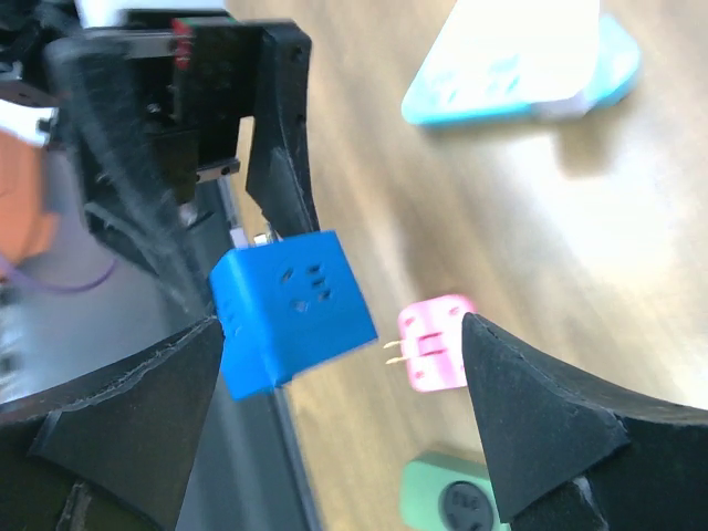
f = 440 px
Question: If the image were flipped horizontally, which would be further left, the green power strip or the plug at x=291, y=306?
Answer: The green power strip.

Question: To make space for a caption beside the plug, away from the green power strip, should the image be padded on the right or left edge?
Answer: Left.

